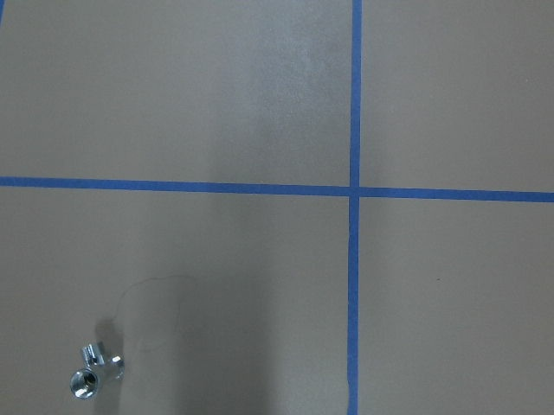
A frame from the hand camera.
Looking through the camera, point x=320, y=218 is about 39.9 centimetres away.
Point x=518, y=386 sits 36.8 centimetres from the camera.
The distance between the lens and point x=516, y=123 is 40.7 centimetres.
The estimated depth of point x=179, y=229 from the camera is 40.2 centimetres.
The range from the camera to point x=284, y=162 is 40.9 centimetres.
The distance from the camera to point x=367, y=242 comes out to 39.4 centimetres.
From the viewpoint of this photo, point x=448, y=398 is 36.9 centimetres away.
